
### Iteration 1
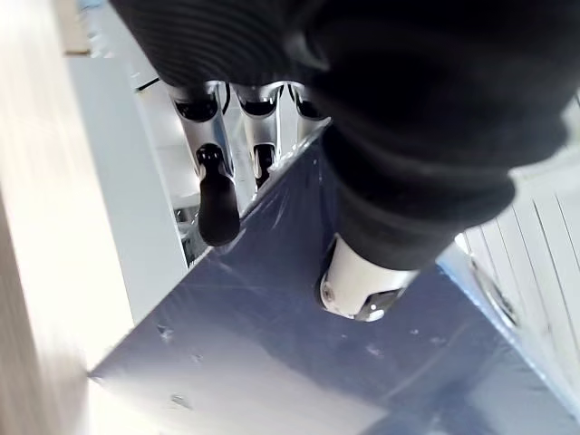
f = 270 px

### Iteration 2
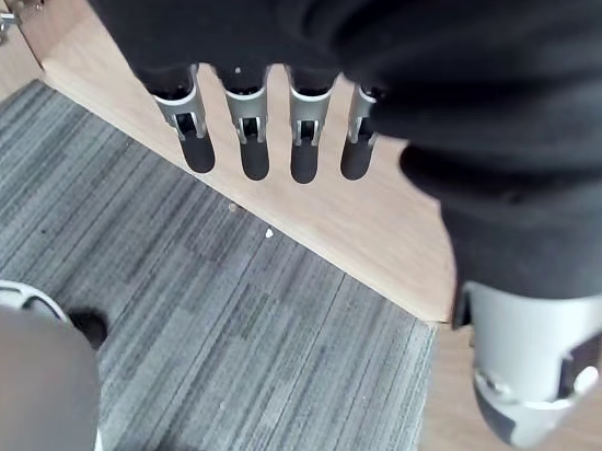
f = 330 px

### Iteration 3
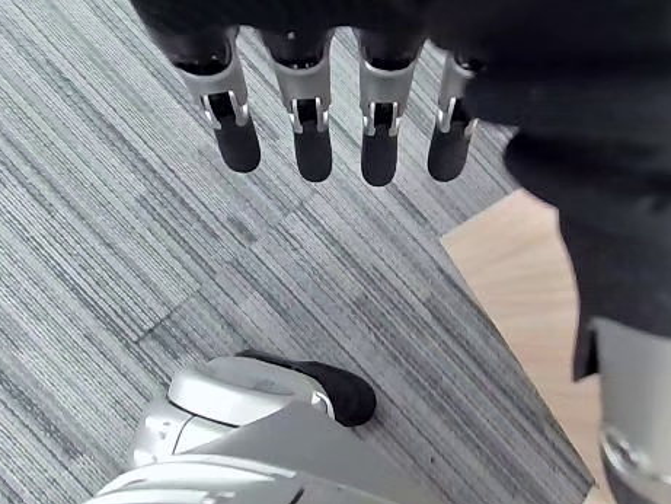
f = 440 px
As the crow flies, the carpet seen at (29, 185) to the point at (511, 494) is 73.3 cm.
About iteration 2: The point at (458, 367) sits 55.5 cm from the camera.
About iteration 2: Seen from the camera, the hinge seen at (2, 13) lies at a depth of 38.9 cm.
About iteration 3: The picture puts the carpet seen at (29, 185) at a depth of 55.5 cm.
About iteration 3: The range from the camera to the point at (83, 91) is 59.6 cm.
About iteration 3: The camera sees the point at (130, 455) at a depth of 50.6 cm.
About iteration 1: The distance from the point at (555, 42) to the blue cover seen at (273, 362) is 14.3 cm.
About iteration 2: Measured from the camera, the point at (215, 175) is 56.3 cm away.
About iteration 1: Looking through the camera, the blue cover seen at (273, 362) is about 13.5 cm away.
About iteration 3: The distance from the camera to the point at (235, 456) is 15.5 cm.
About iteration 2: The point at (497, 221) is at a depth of 4.8 cm.
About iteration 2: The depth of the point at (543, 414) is 6.6 cm.
